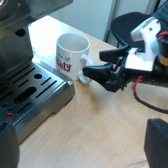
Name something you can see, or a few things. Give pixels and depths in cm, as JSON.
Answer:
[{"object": "wood table", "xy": [101, 122], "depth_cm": 46.2}, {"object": "mug", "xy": [68, 57], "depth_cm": 48.8}]

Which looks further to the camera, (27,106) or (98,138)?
(98,138)

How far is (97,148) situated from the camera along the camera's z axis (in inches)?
16.41

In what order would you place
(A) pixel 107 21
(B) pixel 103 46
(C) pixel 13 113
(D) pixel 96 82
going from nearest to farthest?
(C) pixel 13 113 < (D) pixel 96 82 < (B) pixel 103 46 < (A) pixel 107 21

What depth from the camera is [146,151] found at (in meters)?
0.120

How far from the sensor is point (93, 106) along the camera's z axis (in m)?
0.492

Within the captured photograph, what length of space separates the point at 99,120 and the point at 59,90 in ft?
0.360

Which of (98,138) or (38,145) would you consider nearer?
(38,145)

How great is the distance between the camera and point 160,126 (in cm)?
10.4

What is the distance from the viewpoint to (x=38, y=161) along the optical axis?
381mm

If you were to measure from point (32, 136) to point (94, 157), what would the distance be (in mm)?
127

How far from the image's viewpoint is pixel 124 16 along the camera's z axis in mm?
1167

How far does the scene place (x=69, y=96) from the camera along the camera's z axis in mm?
476

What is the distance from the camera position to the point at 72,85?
468mm

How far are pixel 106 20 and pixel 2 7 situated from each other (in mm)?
1259

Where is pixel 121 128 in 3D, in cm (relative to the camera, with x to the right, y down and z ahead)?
(8.1, 9.5, 45.9)

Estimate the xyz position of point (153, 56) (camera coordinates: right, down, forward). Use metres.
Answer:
(0.126, -0.050, 0.393)

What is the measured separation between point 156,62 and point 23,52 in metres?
0.280
